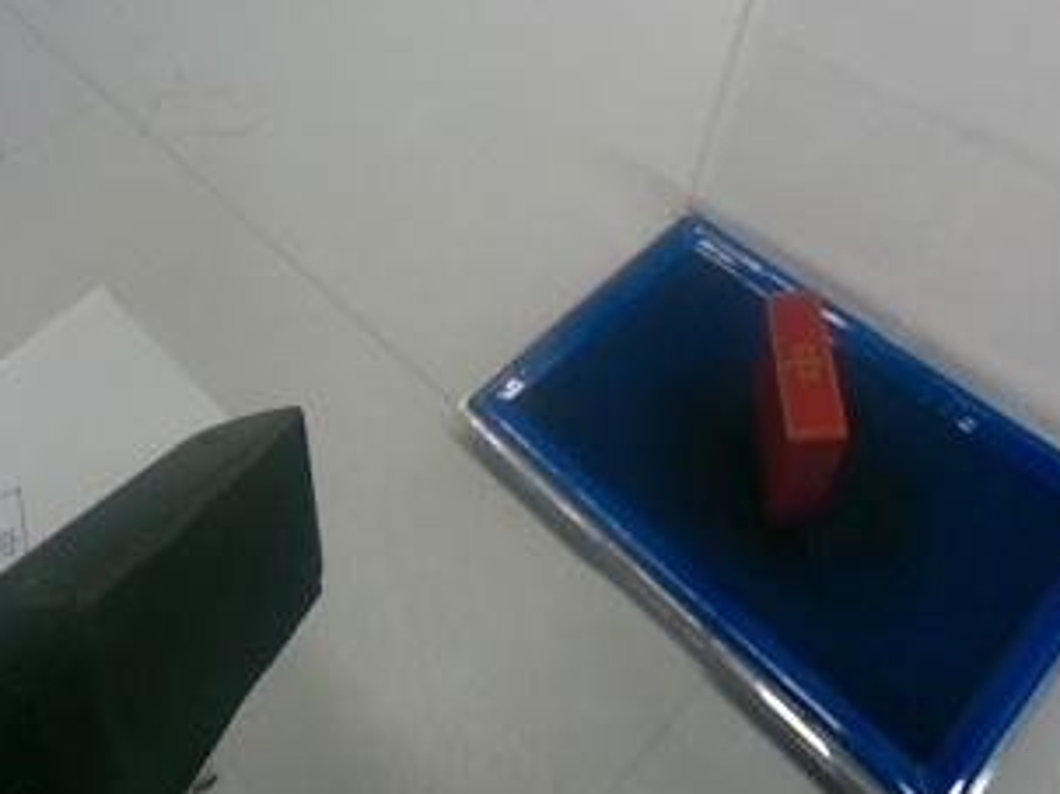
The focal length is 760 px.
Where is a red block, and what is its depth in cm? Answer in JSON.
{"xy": [799, 403], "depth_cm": 13.4}
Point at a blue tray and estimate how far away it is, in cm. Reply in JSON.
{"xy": [946, 739], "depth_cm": 14.3}
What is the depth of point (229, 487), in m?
0.072
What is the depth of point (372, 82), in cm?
28.0
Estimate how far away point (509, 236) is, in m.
0.236
